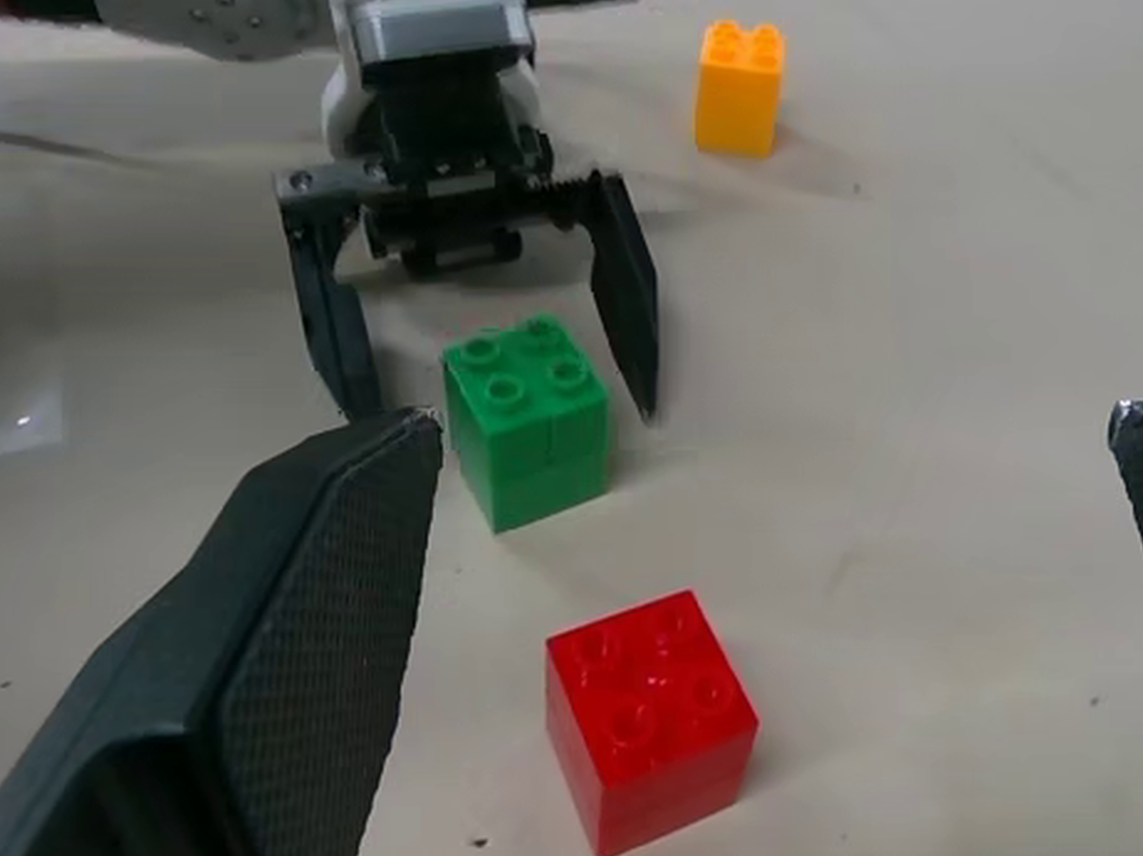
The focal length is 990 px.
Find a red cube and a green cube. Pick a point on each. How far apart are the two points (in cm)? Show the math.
Red cube: at (651, 713), depth ≈ 16.5 cm
Green cube: at (525, 394), depth ≈ 21.5 cm
Gap across the image ≈ 5.8 cm
Depth gap = 21.5 - 16.5 = 5.0 cm
Total distance = √(gap across the image² + depth gap²) = √(5.8² + 5.0²) = 7.7 cm
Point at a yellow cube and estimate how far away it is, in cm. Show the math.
Location: (743, 60)
Opposite edges: (732, 151), (746, 31)
Apparent span = √((746 - 732)² + (151 - 31)²) = 121 px
True span ≈ 4.4 cm
Distance from the camera = focal length × true span / apparent span = 990 × 4.4 / 121 = 36.0 cm
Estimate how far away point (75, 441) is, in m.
0.240
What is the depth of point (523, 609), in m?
0.217
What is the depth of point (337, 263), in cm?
27.7
